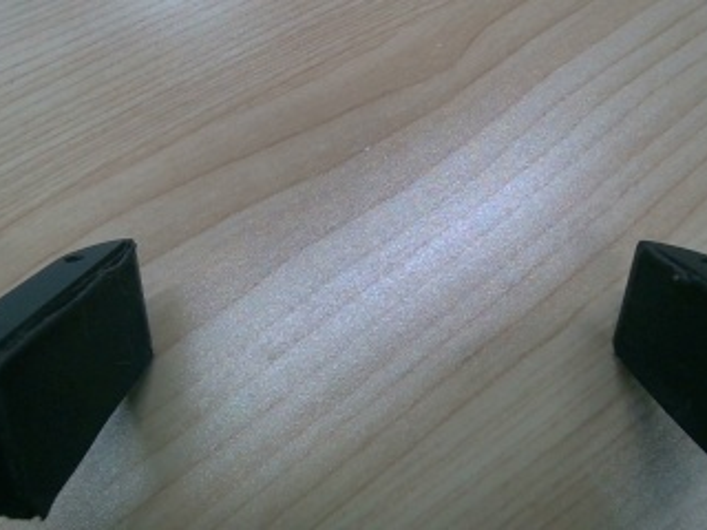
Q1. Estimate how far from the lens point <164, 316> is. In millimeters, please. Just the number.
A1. 100

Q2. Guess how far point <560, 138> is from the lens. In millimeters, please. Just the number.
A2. 118

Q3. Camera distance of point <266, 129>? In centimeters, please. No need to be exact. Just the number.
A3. 12

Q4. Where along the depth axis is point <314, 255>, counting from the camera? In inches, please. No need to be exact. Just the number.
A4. 4

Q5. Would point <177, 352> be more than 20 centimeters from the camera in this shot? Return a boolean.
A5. false

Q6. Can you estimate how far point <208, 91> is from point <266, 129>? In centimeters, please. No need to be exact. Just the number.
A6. 2

